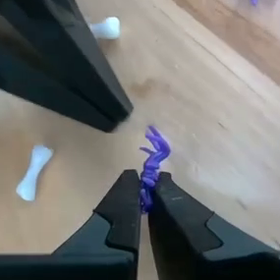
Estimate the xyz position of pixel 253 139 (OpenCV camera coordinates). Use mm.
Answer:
(37, 0, 107)

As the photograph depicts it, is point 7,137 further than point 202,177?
Yes

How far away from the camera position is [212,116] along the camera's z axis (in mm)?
114

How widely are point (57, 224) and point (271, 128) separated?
91 millimetres

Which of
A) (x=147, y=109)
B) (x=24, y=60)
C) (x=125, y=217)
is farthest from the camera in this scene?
(x=147, y=109)

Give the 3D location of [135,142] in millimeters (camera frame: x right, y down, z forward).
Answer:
(-2, 1, 124)

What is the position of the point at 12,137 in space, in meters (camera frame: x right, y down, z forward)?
(-0.063, -0.001, 0.152)

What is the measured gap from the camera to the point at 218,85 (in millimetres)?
115

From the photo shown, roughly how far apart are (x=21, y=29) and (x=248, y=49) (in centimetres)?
7.6

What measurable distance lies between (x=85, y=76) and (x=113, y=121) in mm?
17

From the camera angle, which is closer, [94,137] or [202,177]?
[202,177]

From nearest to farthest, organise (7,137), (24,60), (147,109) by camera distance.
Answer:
(24,60) → (147,109) → (7,137)

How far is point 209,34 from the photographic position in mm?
119

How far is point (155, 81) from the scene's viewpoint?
4.93 inches

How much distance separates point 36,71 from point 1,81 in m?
0.012

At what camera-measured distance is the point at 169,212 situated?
3.06 inches

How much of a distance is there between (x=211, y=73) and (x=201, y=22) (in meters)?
0.021

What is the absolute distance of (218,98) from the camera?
0.114 meters

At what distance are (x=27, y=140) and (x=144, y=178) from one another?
7.4 cm

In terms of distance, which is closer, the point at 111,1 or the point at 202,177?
the point at 202,177

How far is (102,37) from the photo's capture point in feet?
0.457

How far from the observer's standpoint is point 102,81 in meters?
0.095

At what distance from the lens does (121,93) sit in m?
0.101
